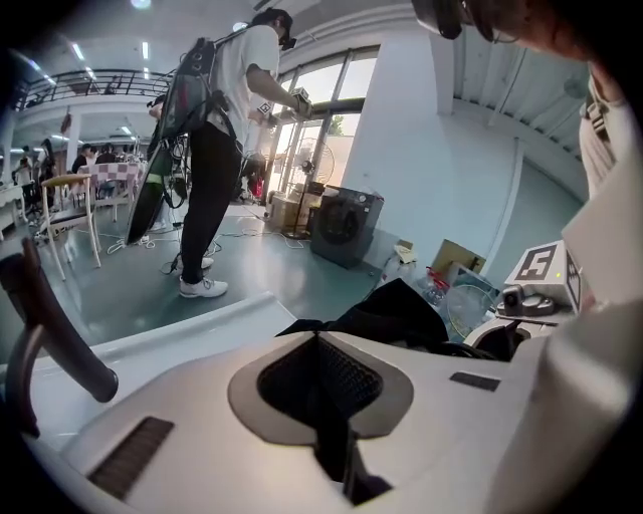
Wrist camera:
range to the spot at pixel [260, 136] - 3.79 metres
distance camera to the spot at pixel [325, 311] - 1.05 metres
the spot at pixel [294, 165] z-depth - 3.24 metres
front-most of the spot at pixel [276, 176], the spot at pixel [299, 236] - The spot at pixel [299, 236]
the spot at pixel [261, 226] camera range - 2.36 metres
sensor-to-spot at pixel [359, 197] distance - 1.47 metres
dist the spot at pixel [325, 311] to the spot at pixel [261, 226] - 1.86 metres
